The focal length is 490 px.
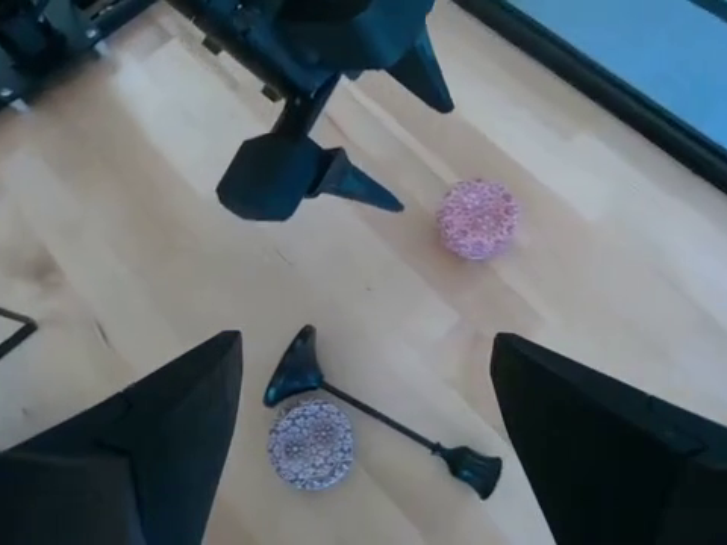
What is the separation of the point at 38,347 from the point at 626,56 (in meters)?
1.662

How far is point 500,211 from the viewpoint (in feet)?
1.317

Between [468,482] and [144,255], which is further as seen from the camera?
[144,255]

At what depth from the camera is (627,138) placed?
18.35 inches

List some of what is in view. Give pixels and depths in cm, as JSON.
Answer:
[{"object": "black holder", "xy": [365, 412], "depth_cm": 38.7}]

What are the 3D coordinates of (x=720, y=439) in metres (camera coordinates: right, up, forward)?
(0.046, -0.021, 0.066)

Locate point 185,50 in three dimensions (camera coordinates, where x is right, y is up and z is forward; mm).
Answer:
(-192, 240, 514)

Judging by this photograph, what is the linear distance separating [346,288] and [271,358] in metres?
0.086

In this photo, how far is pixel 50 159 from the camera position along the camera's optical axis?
0.473 metres

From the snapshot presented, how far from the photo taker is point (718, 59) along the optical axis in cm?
147.3

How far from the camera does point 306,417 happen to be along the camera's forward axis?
0.353m

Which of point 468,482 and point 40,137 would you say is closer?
point 468,482

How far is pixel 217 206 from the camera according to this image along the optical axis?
452mm

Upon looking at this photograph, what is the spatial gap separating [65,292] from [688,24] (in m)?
1.810

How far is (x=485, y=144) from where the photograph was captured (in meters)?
0.468

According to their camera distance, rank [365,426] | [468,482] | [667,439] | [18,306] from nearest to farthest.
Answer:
[667,439] → [468,482] → [365,426] → [18,306]

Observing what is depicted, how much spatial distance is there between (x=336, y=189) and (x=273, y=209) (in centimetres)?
4.5

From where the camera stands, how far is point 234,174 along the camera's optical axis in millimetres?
252
